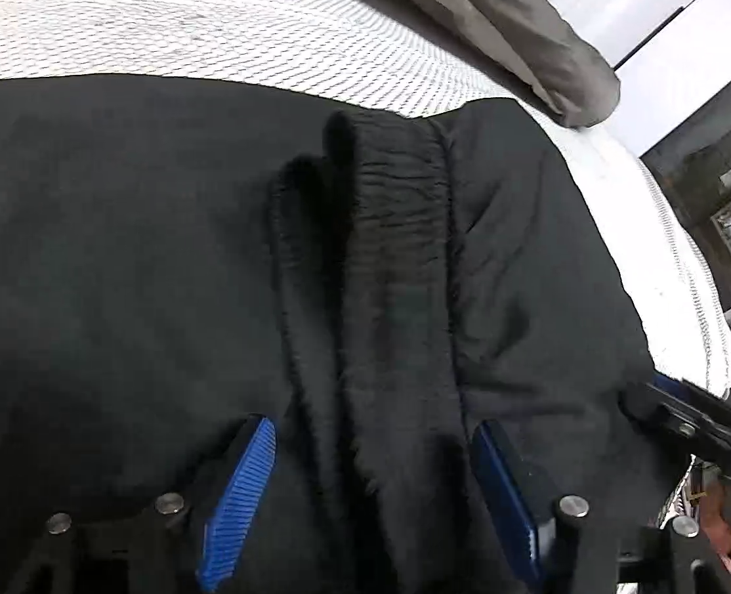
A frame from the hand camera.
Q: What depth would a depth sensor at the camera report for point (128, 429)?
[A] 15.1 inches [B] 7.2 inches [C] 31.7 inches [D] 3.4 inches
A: [D] 3.4 inches
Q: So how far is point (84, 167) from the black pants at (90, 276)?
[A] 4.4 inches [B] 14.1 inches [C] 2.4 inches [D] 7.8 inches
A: [C] 2.4 inches
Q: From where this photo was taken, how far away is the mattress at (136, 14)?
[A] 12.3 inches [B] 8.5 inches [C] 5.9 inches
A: [B] 8.5 inches
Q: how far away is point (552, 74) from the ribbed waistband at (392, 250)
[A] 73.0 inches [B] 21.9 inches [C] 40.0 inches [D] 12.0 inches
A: [B] 21.9 inches
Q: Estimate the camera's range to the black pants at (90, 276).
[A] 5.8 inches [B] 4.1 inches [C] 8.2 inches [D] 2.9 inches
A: [B] 4.1 inches
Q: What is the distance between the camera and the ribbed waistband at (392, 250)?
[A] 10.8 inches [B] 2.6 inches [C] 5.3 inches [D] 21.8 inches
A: [C] 5.3 inches
